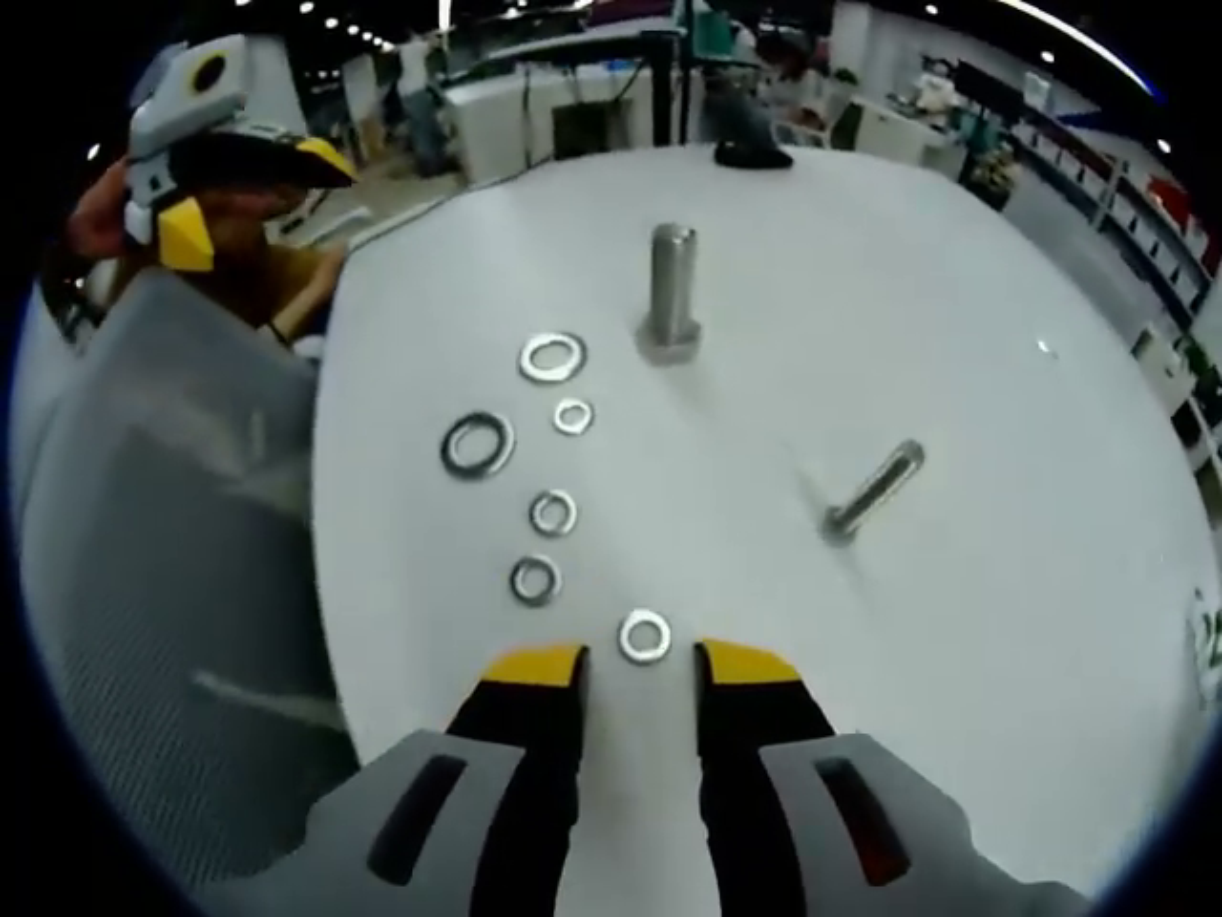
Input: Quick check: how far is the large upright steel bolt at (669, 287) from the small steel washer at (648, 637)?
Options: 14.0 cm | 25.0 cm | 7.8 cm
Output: 14.0 cm
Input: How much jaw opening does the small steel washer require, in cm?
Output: 1.8 cm
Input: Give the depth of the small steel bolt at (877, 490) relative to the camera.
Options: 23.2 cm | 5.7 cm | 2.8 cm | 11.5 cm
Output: 11.5 cm
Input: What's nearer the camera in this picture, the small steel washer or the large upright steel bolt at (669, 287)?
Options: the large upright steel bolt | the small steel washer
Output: the small steel washer
